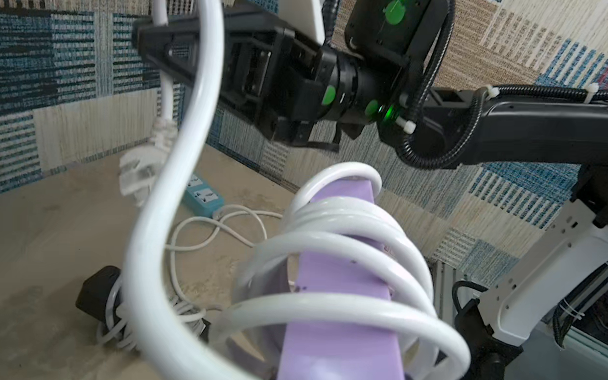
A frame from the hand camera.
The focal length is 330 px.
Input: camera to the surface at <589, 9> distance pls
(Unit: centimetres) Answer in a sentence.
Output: From the viewpoint of this photo, the surface at <589, 9> is 49.5 centimetres away.
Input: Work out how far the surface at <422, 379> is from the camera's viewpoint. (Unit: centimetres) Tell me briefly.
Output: The depth of the surface at <422, 379> is 10.1 centimetres.
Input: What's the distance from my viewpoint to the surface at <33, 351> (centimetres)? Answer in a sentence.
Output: The surface at <33, 351> appears at a camera distance of 39.9 centimetres.
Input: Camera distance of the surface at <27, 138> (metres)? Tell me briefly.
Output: The surface at <27, 138> is at a depth of 0.594 metres.
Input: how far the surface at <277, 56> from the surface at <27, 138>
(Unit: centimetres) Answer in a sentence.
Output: The segment joining the surface at <277, 56> and the surface at <27, 138> has a length of 56.6 centimetres.
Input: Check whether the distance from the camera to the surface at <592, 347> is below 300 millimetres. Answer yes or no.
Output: No.
